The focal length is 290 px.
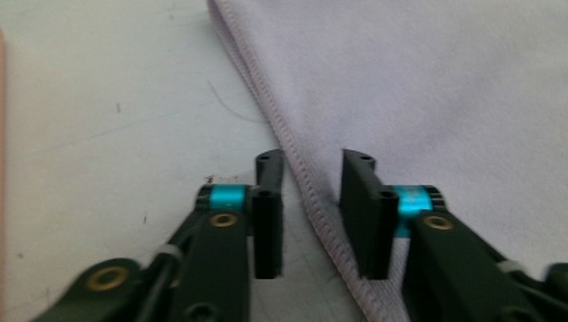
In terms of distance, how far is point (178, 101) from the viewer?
135 mm

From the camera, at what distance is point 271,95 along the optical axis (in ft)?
0.434

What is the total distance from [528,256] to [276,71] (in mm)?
119

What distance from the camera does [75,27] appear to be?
6.14 inches

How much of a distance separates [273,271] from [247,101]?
8.6 cm

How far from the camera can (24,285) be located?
0.296 feet

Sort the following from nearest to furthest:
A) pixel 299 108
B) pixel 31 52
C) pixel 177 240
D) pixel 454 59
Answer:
pixel 177 240
pixel 299 108
pixel 31 52
pixel 454 59

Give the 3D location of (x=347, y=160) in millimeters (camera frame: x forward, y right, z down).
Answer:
(90, 20, 0)

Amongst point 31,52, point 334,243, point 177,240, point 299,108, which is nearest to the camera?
point 177,240

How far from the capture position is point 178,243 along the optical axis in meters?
0.068

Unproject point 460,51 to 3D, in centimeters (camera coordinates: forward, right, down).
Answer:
(16.8, 10.2, -6.4)

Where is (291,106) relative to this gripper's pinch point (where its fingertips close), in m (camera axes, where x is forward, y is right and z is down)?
(0.008, -0.007, -0.030)

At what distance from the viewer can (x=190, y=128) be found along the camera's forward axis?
0.128 m

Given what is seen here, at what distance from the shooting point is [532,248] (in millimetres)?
95

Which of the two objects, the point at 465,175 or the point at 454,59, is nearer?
the point at 465,175

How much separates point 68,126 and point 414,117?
5.86 inches

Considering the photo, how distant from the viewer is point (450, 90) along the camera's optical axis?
14.6 centimetres

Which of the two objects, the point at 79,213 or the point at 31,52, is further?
the point at 31,52

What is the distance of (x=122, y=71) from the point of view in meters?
0.142

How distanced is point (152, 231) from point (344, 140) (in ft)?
0.257

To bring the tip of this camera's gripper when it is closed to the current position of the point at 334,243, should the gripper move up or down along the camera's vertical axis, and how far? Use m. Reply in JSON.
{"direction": "down", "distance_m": 0.020}

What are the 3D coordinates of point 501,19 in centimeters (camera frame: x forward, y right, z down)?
(18.7, 14.1, -9.2)

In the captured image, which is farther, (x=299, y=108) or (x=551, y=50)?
(x=551, y=50)

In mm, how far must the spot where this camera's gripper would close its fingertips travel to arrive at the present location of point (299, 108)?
31

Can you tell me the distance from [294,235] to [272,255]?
33mm

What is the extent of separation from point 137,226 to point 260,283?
4.8 cm

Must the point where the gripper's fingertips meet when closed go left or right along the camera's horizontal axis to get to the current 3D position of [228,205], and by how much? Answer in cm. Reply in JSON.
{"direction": "left", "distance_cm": 2.5}
